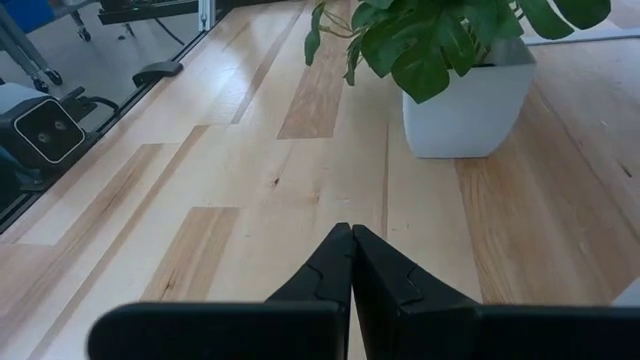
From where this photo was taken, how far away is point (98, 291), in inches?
7.3 in
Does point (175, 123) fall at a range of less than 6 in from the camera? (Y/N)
N
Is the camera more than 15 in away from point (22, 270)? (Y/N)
N
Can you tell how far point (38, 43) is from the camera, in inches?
113.7 in
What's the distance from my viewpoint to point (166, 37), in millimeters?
520 mm
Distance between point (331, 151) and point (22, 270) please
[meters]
0.217 m
